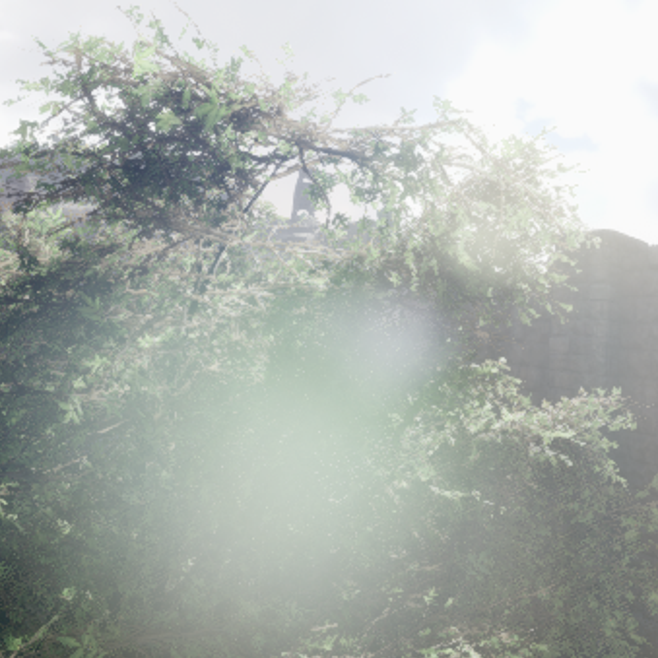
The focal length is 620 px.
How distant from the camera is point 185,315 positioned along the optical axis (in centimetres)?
358

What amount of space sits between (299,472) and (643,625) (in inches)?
336

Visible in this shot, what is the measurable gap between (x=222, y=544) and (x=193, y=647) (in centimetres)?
107

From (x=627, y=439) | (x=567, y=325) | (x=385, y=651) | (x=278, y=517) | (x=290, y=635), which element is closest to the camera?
(x=385, y=651)

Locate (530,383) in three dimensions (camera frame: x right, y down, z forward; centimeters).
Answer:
(420, 111, 1230)

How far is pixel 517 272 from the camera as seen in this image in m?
4.79

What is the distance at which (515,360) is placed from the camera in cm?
1276

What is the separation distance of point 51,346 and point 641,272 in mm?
9969

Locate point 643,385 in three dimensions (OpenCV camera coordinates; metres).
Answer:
(5.47, 0.98, 10.01)

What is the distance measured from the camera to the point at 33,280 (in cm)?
333

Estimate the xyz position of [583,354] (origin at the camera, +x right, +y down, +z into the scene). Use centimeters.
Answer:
(468, 46, 1074)

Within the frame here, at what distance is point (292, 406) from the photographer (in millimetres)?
3981

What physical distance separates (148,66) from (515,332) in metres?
11.7

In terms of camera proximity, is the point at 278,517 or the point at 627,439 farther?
the point at 627,439

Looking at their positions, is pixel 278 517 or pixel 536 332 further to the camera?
pixel 536 332

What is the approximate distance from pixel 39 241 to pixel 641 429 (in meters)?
11.1

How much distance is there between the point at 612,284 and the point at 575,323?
3.27 ft

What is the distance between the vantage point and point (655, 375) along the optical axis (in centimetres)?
983

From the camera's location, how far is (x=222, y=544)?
4436 mm

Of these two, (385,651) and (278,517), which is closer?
(385,651)

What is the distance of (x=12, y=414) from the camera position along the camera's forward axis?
11.6ft

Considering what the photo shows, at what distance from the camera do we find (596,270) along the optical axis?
10.6 meters

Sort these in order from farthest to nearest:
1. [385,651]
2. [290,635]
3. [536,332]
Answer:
[536,332] > [290,635] > [385,651]
